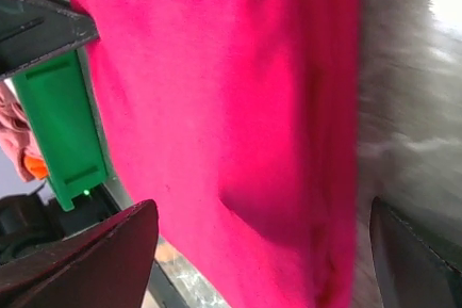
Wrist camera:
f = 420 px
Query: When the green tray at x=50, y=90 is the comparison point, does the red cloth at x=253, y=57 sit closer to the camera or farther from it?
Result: closer
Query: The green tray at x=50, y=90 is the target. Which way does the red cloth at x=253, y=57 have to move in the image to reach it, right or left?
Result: left
